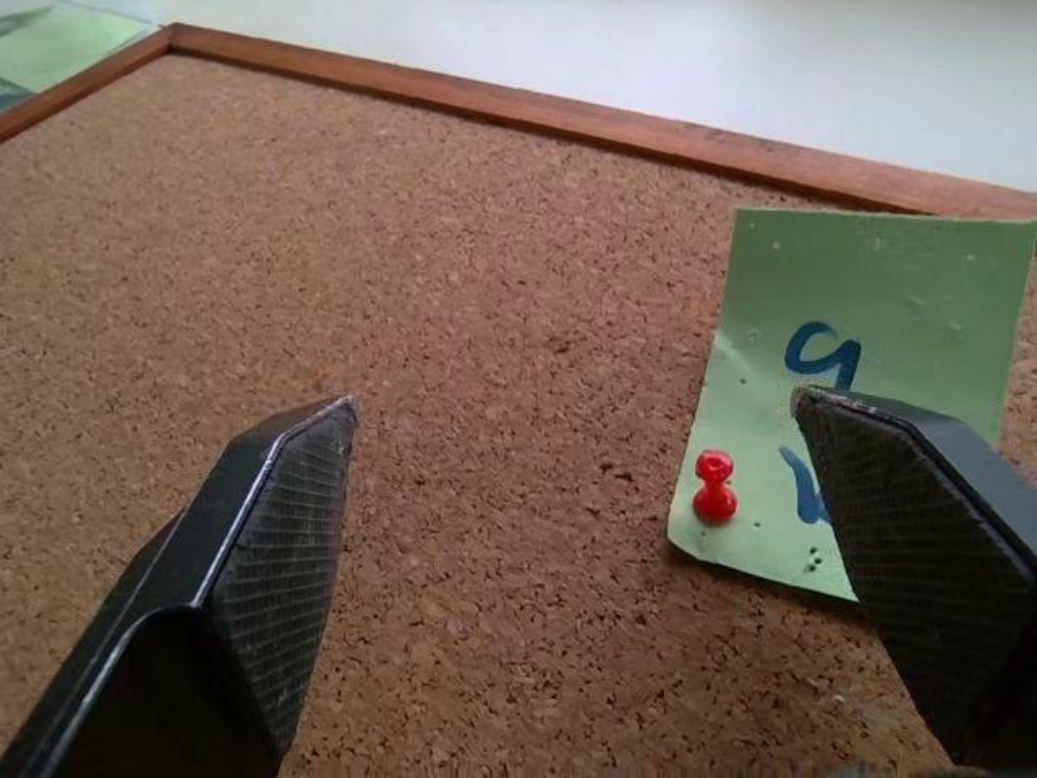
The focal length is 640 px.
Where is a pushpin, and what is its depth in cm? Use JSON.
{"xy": [716, 487], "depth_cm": 11.2}
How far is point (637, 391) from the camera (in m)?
0.134
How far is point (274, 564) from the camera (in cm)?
7.0
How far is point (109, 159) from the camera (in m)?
0.223
